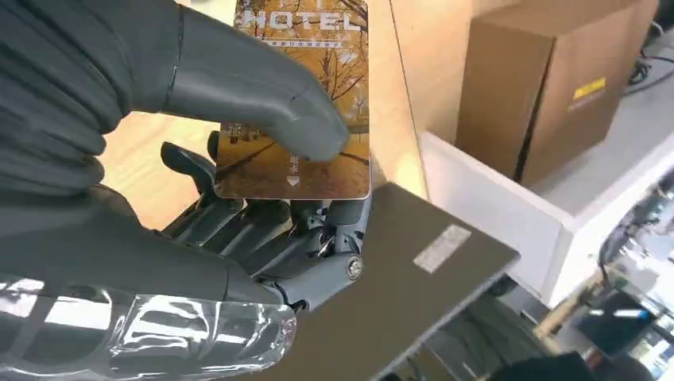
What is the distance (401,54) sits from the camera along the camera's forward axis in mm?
412

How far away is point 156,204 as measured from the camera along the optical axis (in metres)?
0.37

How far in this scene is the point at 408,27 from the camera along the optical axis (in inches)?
15.49

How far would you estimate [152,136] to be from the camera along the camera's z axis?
0.32 m

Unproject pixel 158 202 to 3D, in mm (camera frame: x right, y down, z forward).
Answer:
(-191, 10, 365)

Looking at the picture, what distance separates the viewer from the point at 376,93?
427 millimetres

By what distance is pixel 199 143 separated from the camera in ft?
1.15

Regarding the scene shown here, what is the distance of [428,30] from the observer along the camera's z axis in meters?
0.41

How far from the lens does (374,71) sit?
406 mm

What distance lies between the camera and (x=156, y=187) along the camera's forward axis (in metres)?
0.35
